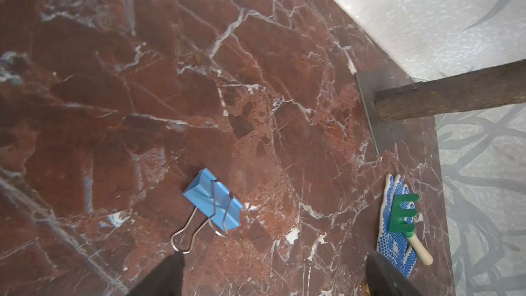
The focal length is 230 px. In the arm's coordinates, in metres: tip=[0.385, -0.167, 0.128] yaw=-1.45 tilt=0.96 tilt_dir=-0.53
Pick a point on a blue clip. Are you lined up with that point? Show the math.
Blue clip: at (213, 203)
Where the gripper would land if lowered vertically: (175, 232)
Gap right in the image ≈ 0.021 m
Gap up in the image ≈ 0.021 m
Image right, in the arm's axes = (cos(yaw), sin(yaw)) = (cos(-1.45), sin(-1.45)) = (0.121, -0.993)
Image up, in the arm's axes = (-sin(yaw), cos(yaw)) = (0.993, 0.121)
Move = gap right * image right + gap up * image up = 0.021 * (0.121, -0.993) + 0.021 * (0.993, 0.121) = (0.023, -0.018) m
Goal = tip + move = (0.385, -0.167) + (0.023, -0.018) = (0.408, -0.185) m
Length of the move = sqrt(0.023^2 + (-0.018)^2) = 0.029 m
Lined up (within 0.02 m)? 0.029 >= 0.02, so no
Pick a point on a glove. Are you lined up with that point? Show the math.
Glove: at (392, 241)
Where the gripper would land if lowered vertically: (175, 232)
Gap right in the image ≈ 0.363 m
Gap up in the image ≈ -0.047 m
Image right, in the arm's axes = (cos(yaw), sin(yaw)) = (cos(-1.45), sin(-1.45)) = (0.121, -0.993)
Image up, in the arm's axes = (-sin(yaw), cos(yaw)) = (0.993, 0.121)
Move = gap right * image right + gap up * image up = 0.363 * (0.121, -0.993) + (-0.047) * (0.993, 0.121) = (-0.003, -0.366) m
Goal = tip + move = (0.385, -0.167) + (-0.003, -0.366) = (0.382, -0.533) m
Length of the move = sqrt((-0.003)^2 + (-0.366)^2) = 0.366 m
Lined up (within 0.02 m)? 0.366 >= 0.02, so no
